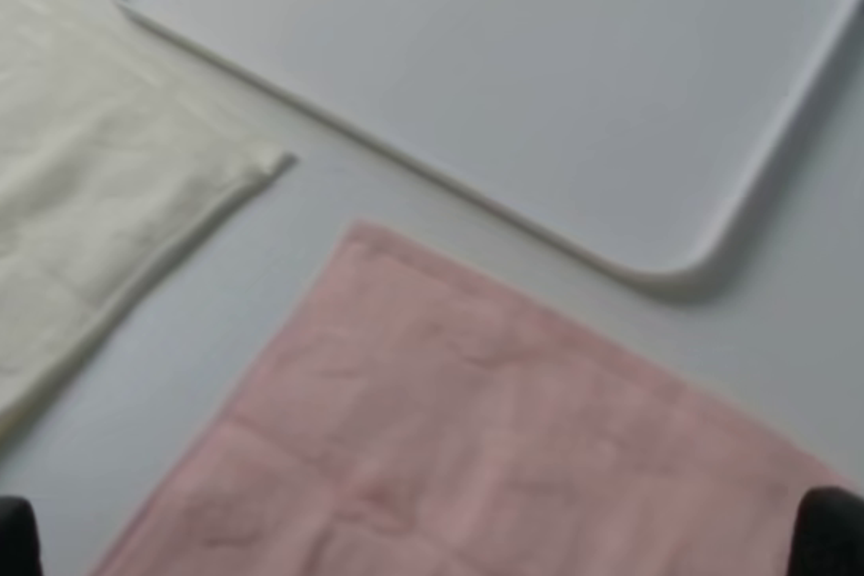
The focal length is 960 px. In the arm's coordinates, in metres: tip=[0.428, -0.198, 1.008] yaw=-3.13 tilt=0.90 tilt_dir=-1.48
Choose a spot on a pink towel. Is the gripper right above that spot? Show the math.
Pink towel: pixel (480, 477)
Where the gripper would land: below the picture
Gap right in the picture: about 0.018 m
Gap up in the picture: about 0.082 m
Picture right, in the arm's axes = (cos(yaw), sin(yaw)) = (cos(-3.13), sin(-3.13)) = (-1.000, -0.012)
Picture up, in the arm's axes = (-sin(yaw), cos(yaw)) = (0.012, -1.000)
Move = gap right * picture right + gap up * picture up = 0.018 * (-1.000, -0.012) + 0.082 * (0.012, -1.000) = (-0.017, -0.082) m
Goal = tip + move = (0.428, -0.198) + (-0.017, -0.082) = (0.411, -0.280) m
Length of the move = sqrt((-0.017)^2 + (-0.082)^2) = 0.084 m
Lined up (within 0.02 m)? 0.084 >= 0.02, so no
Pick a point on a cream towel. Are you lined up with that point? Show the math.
Cream towel: pixel (21, 194)
Where the gripper would land: below the picture
Gap right in the picture: about -0.192 m
Gap up in the picture: about 0.223 m
Picture right, in the arm's axes = (cos(yaw), sin(yaw)) = (cos(-3.13), sin(-3.13)) = (-1.000, -0.012)
Picture up, in the arm's axes = (-sin(yaw), cos(yaw)) = (0.012, -1.000)
Move = gap right * picture right + gap up * picture up = -0.192 * (-1.000, -0.012) + 0.223 * (0.012, -1.000) = (0.195, -0.221) m
Goal = tip + move = (0.428, -0.198) + (0.195, -0.221) = (0.623, -0.419) m
Length of the move = sqrt(0.195^2 + (-0.221)^2) = 0.295 m
Lined up (within 0.02 m)? 0.295 >= 0.02, so no
